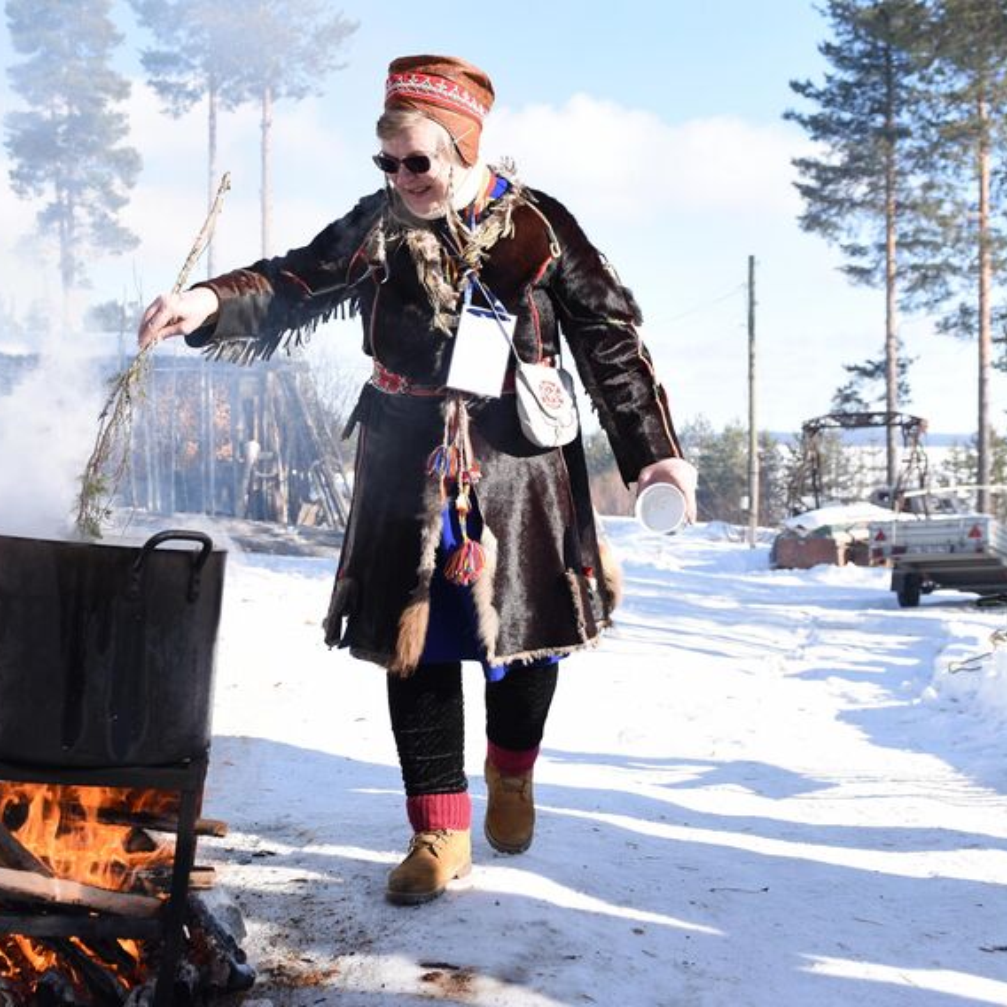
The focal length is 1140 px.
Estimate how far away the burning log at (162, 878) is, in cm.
287.5
